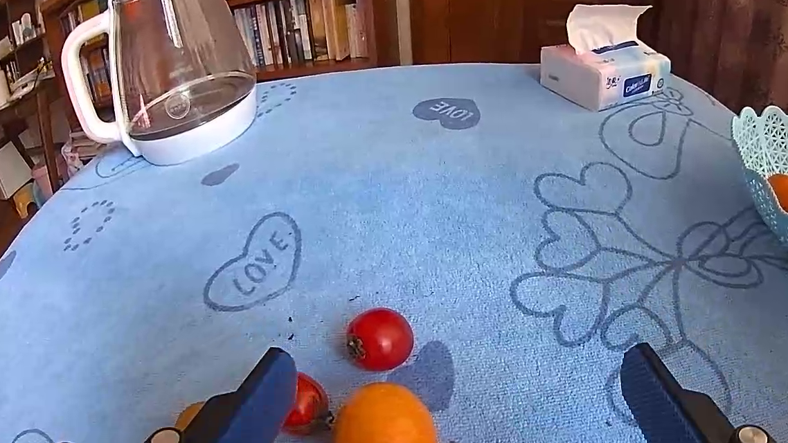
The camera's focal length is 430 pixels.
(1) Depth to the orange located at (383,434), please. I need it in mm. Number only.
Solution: 129
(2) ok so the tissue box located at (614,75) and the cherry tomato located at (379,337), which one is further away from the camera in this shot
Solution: tissue box
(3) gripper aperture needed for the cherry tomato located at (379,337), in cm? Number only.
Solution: 2.8
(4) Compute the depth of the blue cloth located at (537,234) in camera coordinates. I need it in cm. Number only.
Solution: 25.5
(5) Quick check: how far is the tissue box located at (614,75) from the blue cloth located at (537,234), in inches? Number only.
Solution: 9.2
